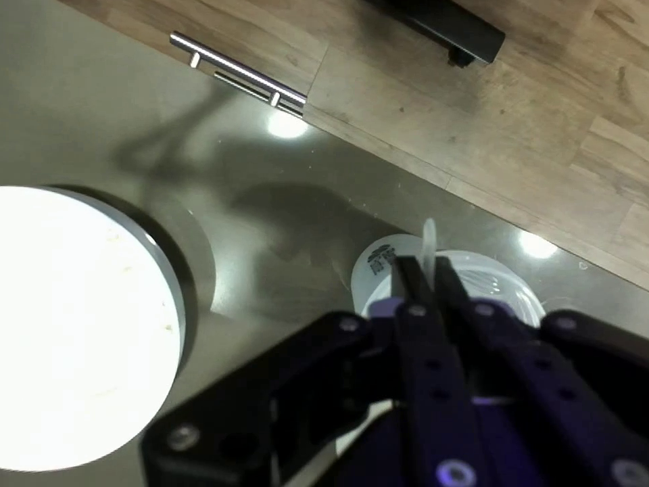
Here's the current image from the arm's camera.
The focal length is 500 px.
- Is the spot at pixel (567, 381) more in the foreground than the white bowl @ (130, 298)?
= Yes
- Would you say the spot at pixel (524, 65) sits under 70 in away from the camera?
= Yes
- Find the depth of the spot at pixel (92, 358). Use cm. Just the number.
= 29.0
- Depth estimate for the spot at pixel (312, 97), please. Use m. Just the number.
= 1.218
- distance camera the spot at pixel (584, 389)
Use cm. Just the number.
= 9.0
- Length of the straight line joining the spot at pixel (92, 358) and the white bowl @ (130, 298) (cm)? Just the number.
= 4.3
